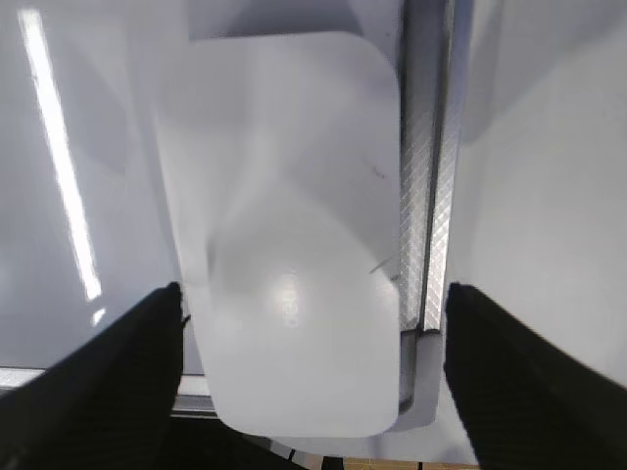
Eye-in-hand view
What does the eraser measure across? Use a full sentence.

Edge to edge, the eraser spans 60 mm.

